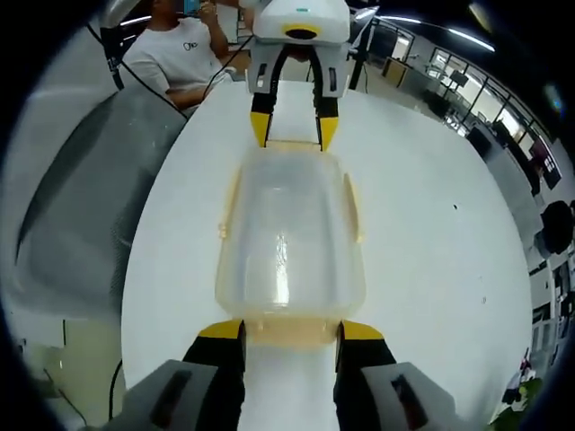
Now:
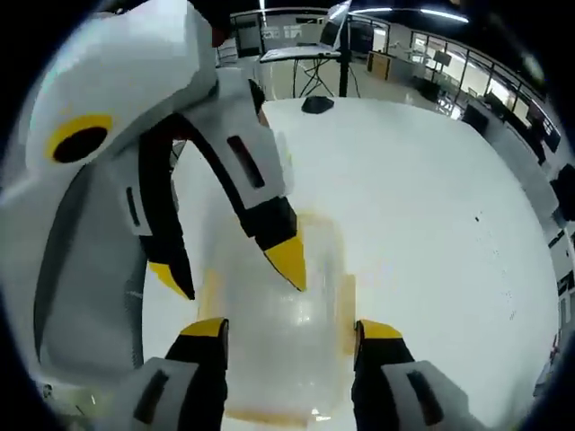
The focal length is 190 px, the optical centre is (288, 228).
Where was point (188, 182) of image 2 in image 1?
[203, 129]
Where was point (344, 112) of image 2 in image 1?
[350, 100]
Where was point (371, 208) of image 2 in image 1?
[362, 171]
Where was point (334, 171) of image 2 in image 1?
[334, 140]
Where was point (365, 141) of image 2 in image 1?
[364, 124]
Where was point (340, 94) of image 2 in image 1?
[350, 88]
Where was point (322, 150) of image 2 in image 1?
hidden
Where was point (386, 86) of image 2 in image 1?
[396, 93]
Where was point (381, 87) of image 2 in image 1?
[391, 92]
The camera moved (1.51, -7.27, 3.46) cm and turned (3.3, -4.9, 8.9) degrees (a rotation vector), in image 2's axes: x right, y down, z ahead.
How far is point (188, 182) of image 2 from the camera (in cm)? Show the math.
In image 1: (203, 129)
Lens distortion: too large to triangulate
Depth by eye ≈ 31.6 cm
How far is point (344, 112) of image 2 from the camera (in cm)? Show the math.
In image 1: (350, 100)
Lens distortion: too large to triangulate
Depth by eye ≈ 42.1 cm
